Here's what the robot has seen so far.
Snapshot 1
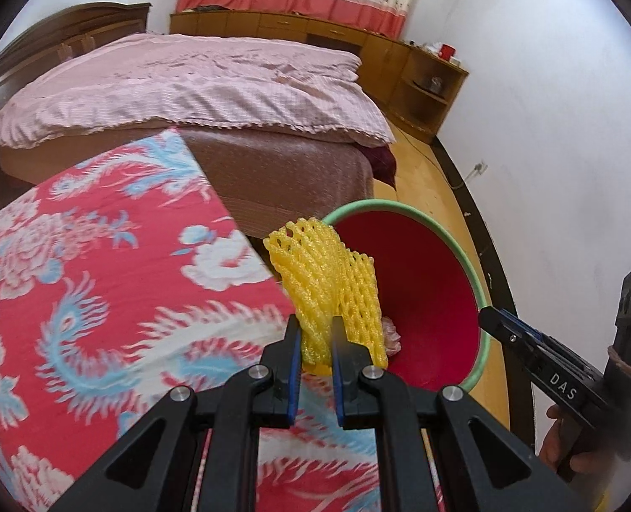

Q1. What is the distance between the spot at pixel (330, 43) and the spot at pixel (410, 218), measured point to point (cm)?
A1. Approximately 276.0 cm

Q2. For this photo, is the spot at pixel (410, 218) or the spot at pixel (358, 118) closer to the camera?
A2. The spot at pixel (410, 218)

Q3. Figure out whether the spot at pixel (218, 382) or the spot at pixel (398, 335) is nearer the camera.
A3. The spot at pixel (218, 382)

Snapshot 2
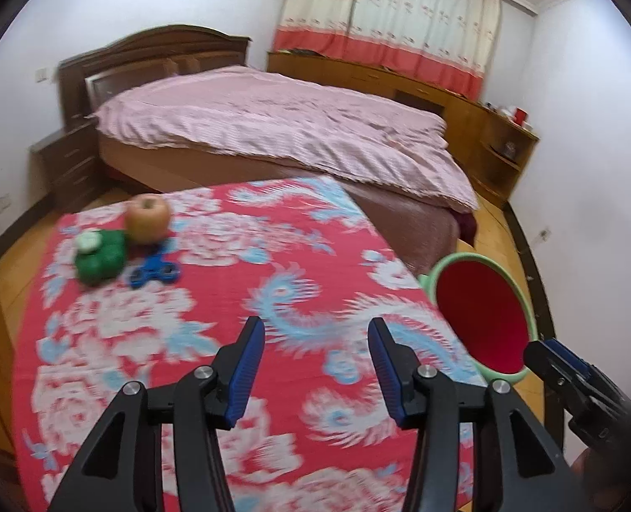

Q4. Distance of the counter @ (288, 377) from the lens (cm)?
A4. Approximately 22.0 cm

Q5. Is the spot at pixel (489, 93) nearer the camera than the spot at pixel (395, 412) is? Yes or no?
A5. No

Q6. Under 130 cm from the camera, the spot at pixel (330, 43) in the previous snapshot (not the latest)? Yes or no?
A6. No

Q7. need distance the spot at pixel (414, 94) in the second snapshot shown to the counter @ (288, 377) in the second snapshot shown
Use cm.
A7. Approximately 307.9 cm

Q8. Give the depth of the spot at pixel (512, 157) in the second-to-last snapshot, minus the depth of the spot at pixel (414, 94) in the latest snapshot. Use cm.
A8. -130.4 cm

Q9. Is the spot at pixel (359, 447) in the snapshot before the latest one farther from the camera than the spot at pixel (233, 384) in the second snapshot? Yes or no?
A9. Yes

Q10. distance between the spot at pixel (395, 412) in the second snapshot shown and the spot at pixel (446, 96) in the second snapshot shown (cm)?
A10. Approximately 312.6 cm

